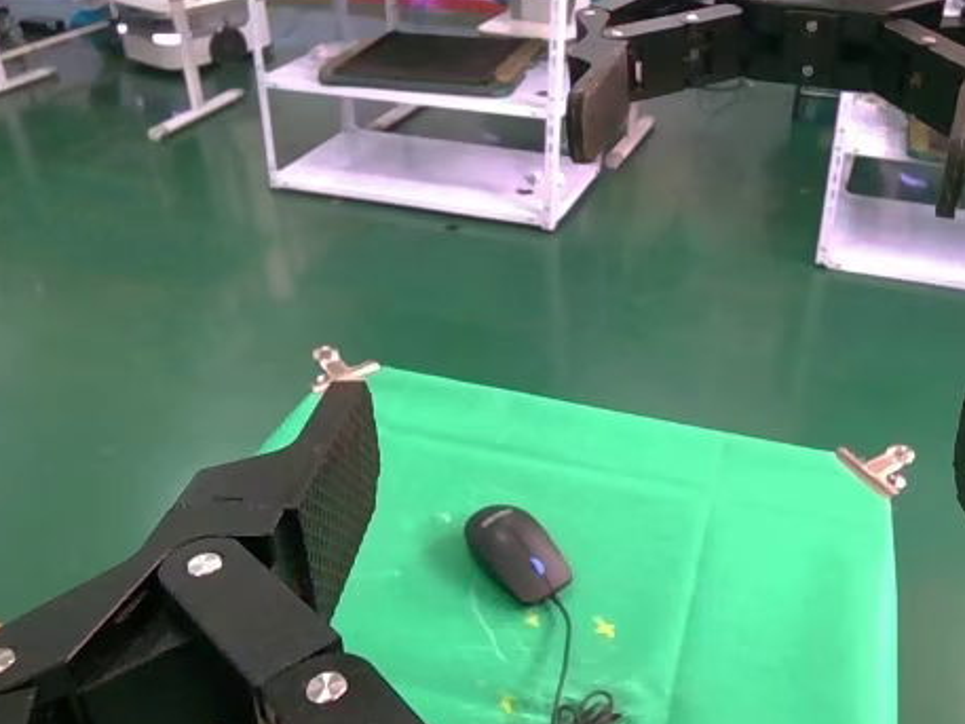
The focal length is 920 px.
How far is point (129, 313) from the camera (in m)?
2.207
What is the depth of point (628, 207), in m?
2.757
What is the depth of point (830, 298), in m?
2.360
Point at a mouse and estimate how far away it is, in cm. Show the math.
Position in the image: (512, 543)
Edge pixels: (478, 512), (557, 591)
Span in the image = sqrt((557 - 478)^2 + (591 - 512)^2) = 112 px
True span ≈ 9.4 cm
Distance = focal length * true span / span in the image = 920 * 9.4 / 112 = 77.2 cm
